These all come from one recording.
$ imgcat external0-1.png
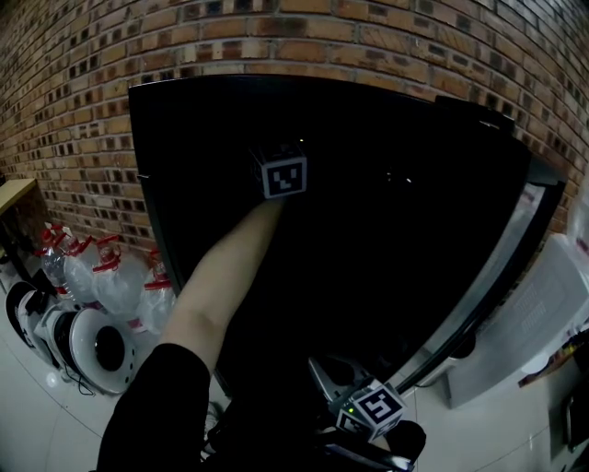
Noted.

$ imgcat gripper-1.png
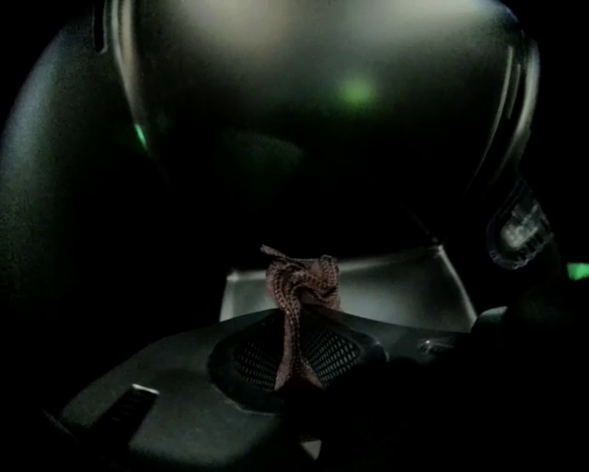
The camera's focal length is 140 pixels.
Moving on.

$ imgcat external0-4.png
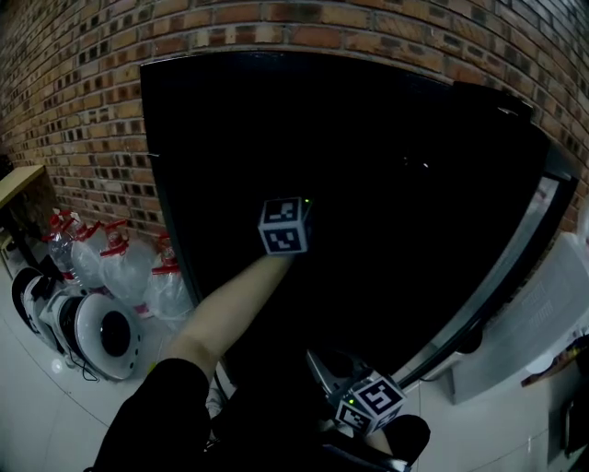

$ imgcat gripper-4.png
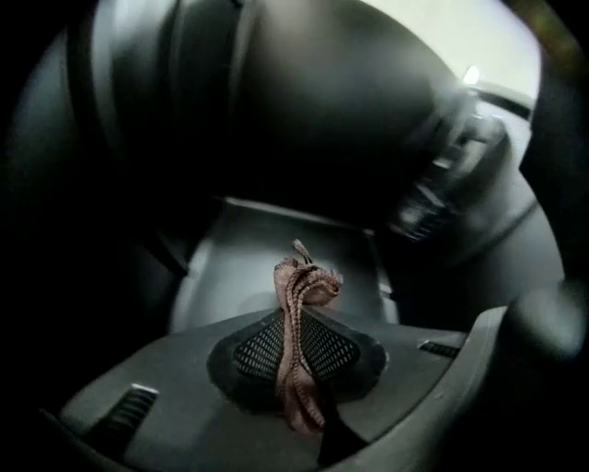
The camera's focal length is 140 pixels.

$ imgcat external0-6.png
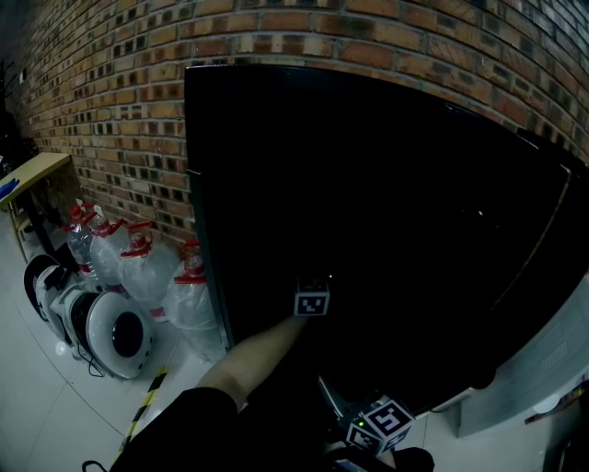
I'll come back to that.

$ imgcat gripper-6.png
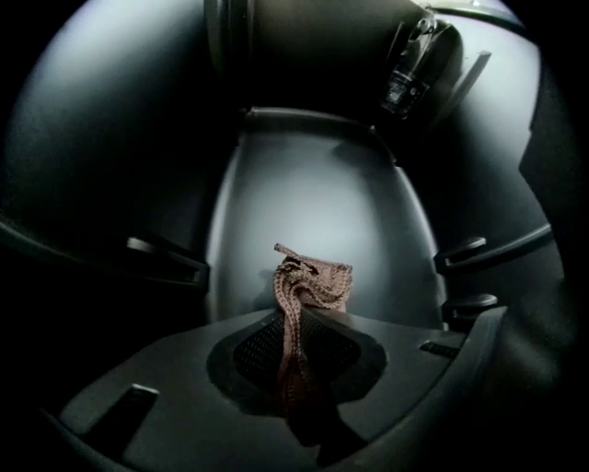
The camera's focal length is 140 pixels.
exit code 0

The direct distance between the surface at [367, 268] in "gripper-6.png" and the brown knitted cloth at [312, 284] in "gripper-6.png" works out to 7.9 cm.
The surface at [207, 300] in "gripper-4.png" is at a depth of 13.2 cm.
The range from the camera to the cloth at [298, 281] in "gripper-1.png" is 11.0 cm.
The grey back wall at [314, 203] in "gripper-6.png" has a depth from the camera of 16.6 cm.
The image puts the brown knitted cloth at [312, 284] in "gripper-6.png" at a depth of 10.7 cm.
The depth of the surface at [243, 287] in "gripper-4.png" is 15.3 cm.
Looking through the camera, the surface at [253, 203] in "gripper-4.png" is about 22.4 cm away.
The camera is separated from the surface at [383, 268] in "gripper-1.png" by 13.7 cm.
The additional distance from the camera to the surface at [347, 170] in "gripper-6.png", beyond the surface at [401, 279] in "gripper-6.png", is 4.9 cm.
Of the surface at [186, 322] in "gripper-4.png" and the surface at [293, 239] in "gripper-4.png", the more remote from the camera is the surface at [293, 239] in "gripper-4.png".
